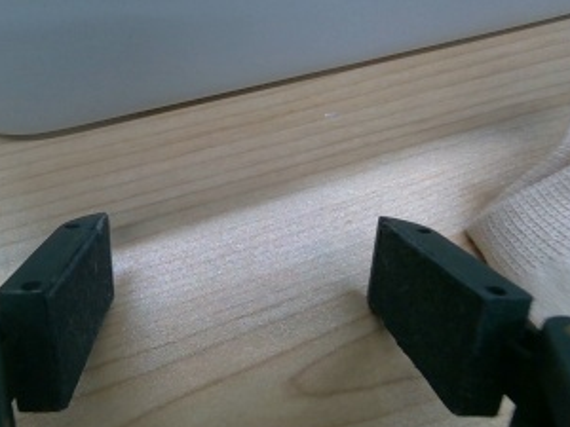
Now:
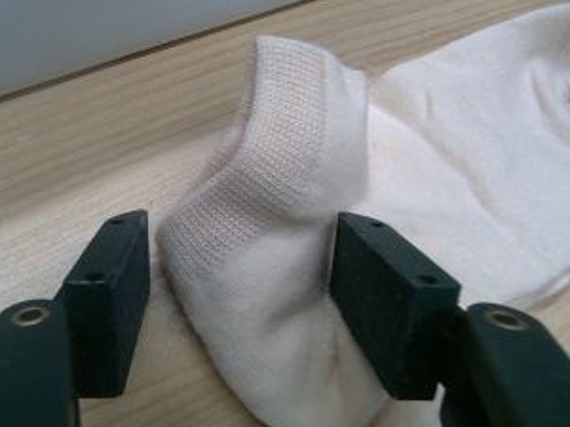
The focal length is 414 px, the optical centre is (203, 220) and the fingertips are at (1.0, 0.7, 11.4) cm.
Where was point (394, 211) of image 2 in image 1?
out of view
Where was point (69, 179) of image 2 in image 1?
[379, 157]
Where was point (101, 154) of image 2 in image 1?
[407, 138]
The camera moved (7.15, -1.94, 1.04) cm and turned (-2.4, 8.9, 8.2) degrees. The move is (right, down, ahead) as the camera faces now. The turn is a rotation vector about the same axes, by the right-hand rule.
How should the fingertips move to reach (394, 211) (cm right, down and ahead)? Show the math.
Match in image 1: out of view, so can't triangulate
Estimated depth ≈ 11.5 cm
Right of the camera = (x − centre x) × depth ÷ focal length = (394 − 203) × 11.5 ÷ 414 = 5.3 cm
Down from the camera = (y − centre y) × depth ÷ focal length = (211 − 220) × 11.5 ÷ 414 = -0.2 cm
From the fingertips = (right, down, depth) − fingertips = (5.3, -0.2, 11.5) − (1.0, 0.7, 11.4) = (4.3, -0.9, 0.1) cm
If I closed now, would that point be between the fingertips? maybe
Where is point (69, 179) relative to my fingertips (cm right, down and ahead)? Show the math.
Match in image 1: (379, 157)
Lens distortion: small
Corrected for the turn = (379, 157) rotated by (2.4, -8.9, -8.2) degrees = (297, 124)
Shift in x = 297 − 69 = 228 px
Pixels from centre = 297 − 203 = 94 px
Depth = (focal length × move right − pixels from centre × move ahead) ÷ shift = (414 × 7.15 − 94 × 1.04) ÷ 228 = (2960.1 − 97.76) ÷ 228 = 2862.34 ÷ 228 = 12.6 cm
Right of the camera = (x − centre x) × depth ÷ focal length = (69 − 203) × 12.6 ÷ 414 = -4.1 cm
Down from the camera = (y − centre y) × depth ÷ focal length = (179 − 220) × 12.6 ÷ 414 = -1.2 cm
From the fingertips = (right, down, depth) − fingertips = (-4.1, -1.2, 12.6) − (1.0, 0.7, 11.4) = (-5.1, -1.9, 1.2) cm
If I closed now, would that point be between the fingertips? no
